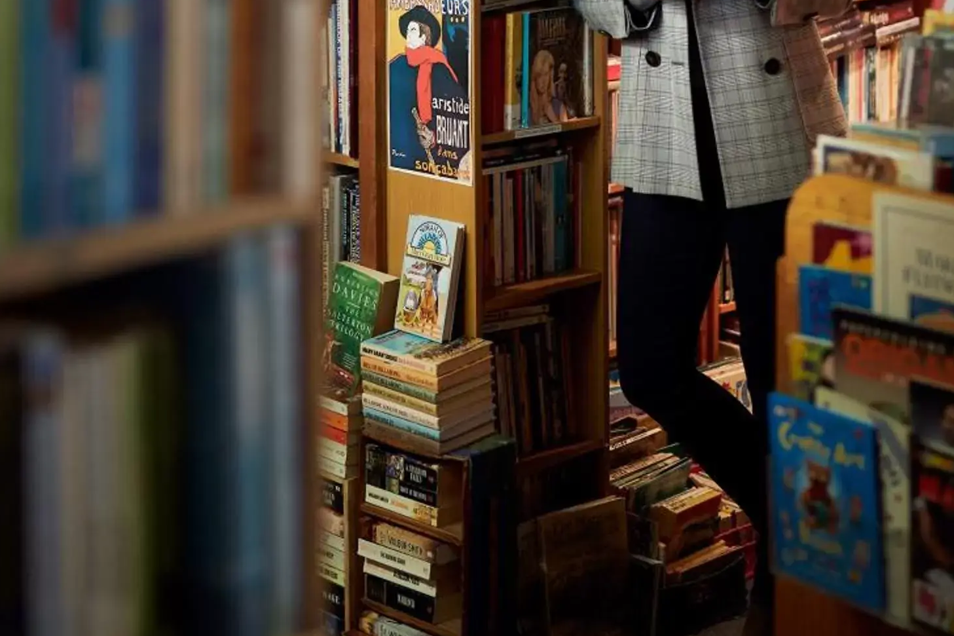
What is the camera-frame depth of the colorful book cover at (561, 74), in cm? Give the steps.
Opposite edges: (558, 7), (557, 123)
Physical size parallel to the image plane ≈ 22.3 cm
Apparent size = √((558 − 557)² + (123 − 7)²) = 116 px
Focal length ≈ 1750 px
Depth = focal length × physical size / apparent size = 1750 × 22.3 / 116 = 336.4 cm
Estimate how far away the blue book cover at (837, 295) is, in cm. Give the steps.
Opposite edges: (828, 267), (828, 340)
Physical size parallel to the image plane ≈ 8.7 cm
Apparent size = 340 − 267 = 73 px
Depth = focal length × physical size / apparent size = 1750 × 8.7 / 73 = 208.6 cm
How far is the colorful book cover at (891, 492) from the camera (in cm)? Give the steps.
Opposite edges: (832, 388), (906, 626)
Physical size parallel to the image plane ≈ 28.3 cm
Apparent size = √((906 − 832)² + (626 − 388)²) = 249 px
Depth = focal length × physical size / apparent size = 1750 × 28.3 / 249 = 198.9 cm
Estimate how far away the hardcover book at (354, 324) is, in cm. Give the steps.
Opposite edges: (364, 265), (347, 396)
Physical size parallel to the image plane ≈ 25.3 cm
Apparent size = √((364 − 347)² + (396 − 265)²) = 132 px
Depth = focal length × physical size / apparent size = 1750 × 25.3 / 132 = 335.4 cm
